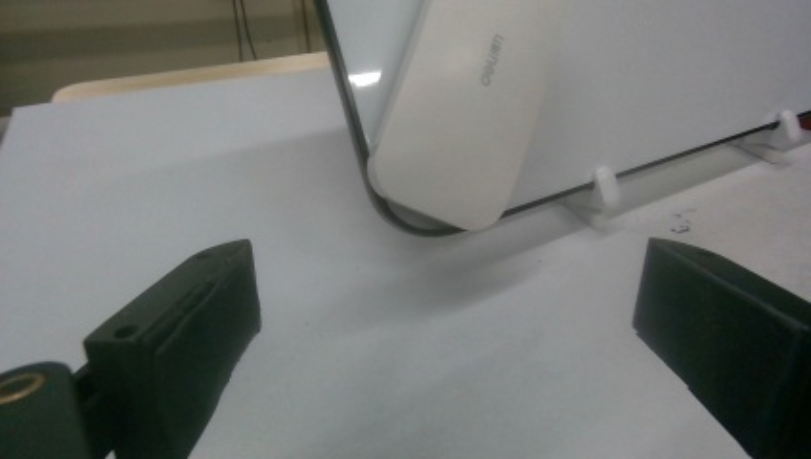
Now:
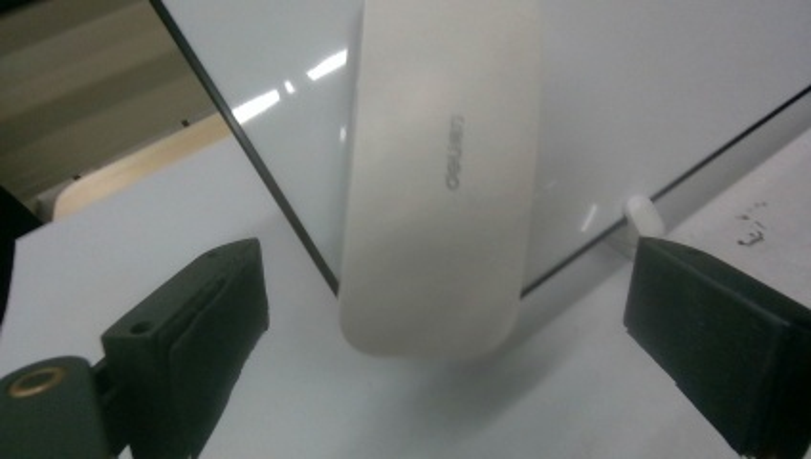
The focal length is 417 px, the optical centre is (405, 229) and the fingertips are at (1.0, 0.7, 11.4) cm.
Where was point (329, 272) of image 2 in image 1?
[365, 146]
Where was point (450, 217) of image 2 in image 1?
[473, 109]
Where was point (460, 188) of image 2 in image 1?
[490, 85]
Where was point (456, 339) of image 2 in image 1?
[456, 208]
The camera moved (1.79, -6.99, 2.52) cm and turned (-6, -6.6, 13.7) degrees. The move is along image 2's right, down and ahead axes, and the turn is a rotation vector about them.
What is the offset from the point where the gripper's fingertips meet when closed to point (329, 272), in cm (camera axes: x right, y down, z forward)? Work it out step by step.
Same point in image 1: (365, 146)
Lens distortion: small
With the camera's turn undone = (365, 146) rotated by (6, 6.6, -13.7) degrees = (388, 107)
Disparity in y = 107 − 272 = -165 px
Pixels from centre = 107 − 229 = -122 px
Depth = (focal length × move down − pixels from centre × move ahead) / disparity = (417 × (-6.99) − (-122) × 2.52) / (-165) = (-2914.83 − (-307.44)) / (-165) = -2607.39 / (-165) = 15.8 cm
Right of the camera = (x − centre x) × depth / focal length = (329 − 405) × 15.8 / 417 = -2.9 cm
Down from the camera = (y − centre y) × depth / focal length = (272 − 229) × 15.8 / 417 = 1.6 cm
Offset = (right, down, depth) − fingertips = (-2.9, 1.6, 15.8) − (1.0, 0.7, 11.4) = (-3.9, 0.9, 4.4) cm
Is that point where the fingertips would close? no
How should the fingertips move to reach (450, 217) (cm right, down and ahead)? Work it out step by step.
Same point in image 1: (473, 109)
Lens distortion: small
With the camera's turn undone = (473, 109) rotated by (6, 6.6, -13.7) degrees = (489, 37)
Disparity in y = 37 − 217 = -180 px
Pixels from centre = 37 − 229 = -192 px
Depth = (focal length × move down − pixels from centre × move ahead) / disparity = (417 × (-6.99) − (-192) × 2.52) / (-180) = (-2914.83 − (-483.84)) / (-180) = -2430.99 / (-180) = 13.5 cm
Right of the camera = (x − centre x) × depth / focal length = (450 − 405) × 13.5 / 417 = 1.5 cm
Down from the camera = (y − centre y) × depth / focal length = (217 − 229) × 13.5 / 417 = -0.4 cm
Offset = (right, down, depth) − fingertips = (1.5, -0.4, 13.5) − (1.0, 0.7, 11.4) = (0.5, -1.1, 2.1) cm
Is that point where the fingertips would close? no
